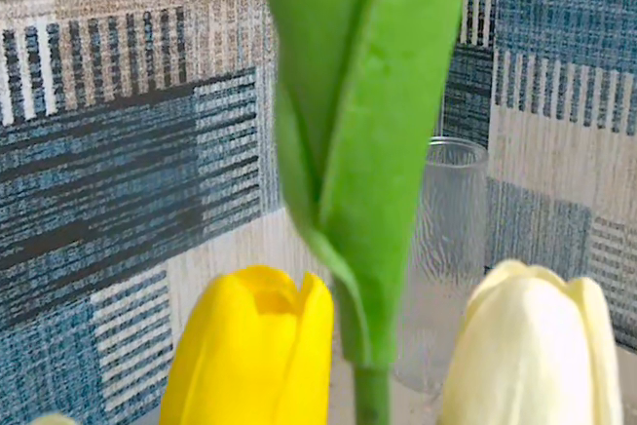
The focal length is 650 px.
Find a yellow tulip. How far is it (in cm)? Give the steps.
Position in the image: (249, 373)
Endpoints: (168, 385), (327, 396)
Size in pixels = sqrt((327 - 168)^2 + (396 - 385)^2) = 159 px
True size ≈ 3.1 cm
Distance = focal length * true size / size in pixels = 650 * 3.1 / 159 = 12.7 cm
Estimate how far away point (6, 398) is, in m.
0.49
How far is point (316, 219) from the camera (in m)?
0.08
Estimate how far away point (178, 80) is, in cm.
55.1
